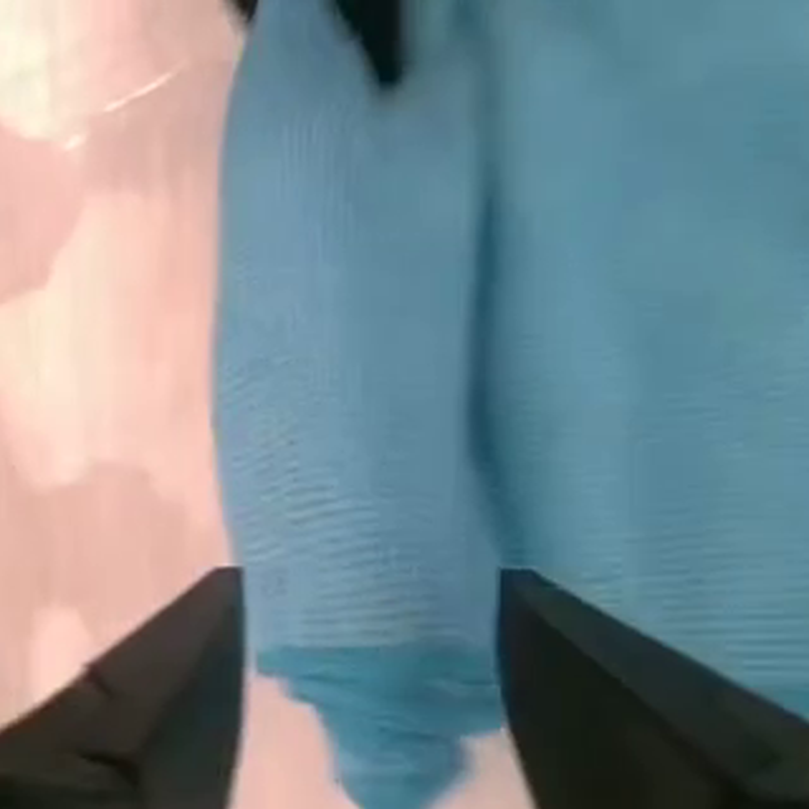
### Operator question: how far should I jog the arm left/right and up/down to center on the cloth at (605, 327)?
right 4.4 cm and up 2.6 cm

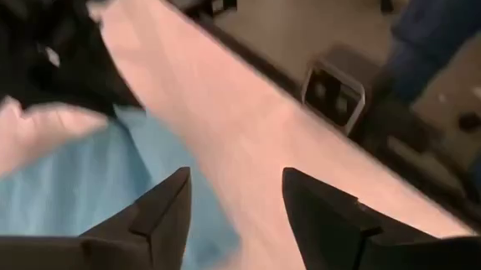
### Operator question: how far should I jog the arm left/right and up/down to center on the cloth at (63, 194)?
left 12.6 cm and down 5.5 cm

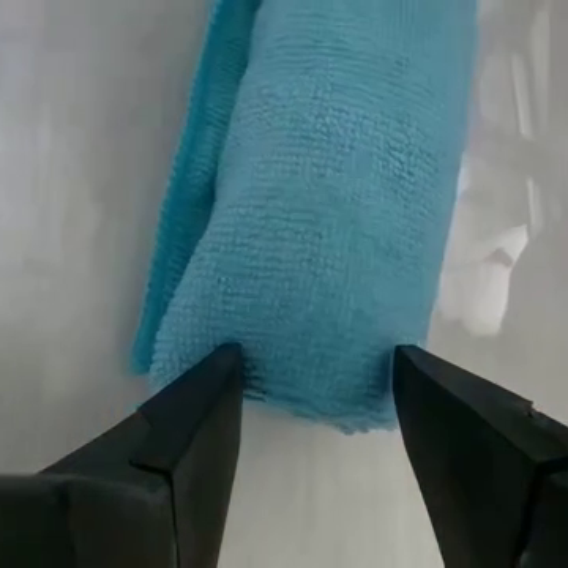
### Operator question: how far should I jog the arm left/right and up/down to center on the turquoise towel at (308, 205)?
left 0.3 cm and up 3.5 cm

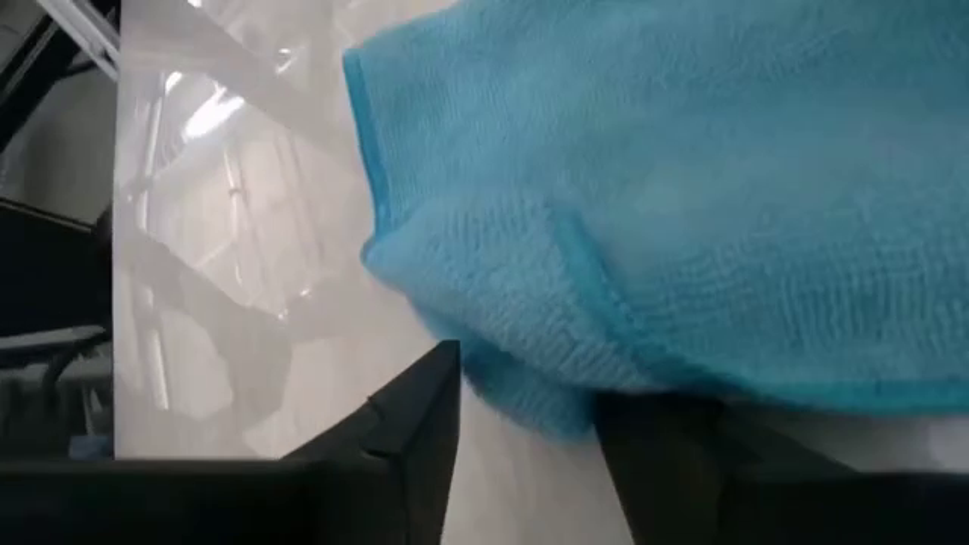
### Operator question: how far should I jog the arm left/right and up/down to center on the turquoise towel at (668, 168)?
right 3.0 cm and up 4.0 cm

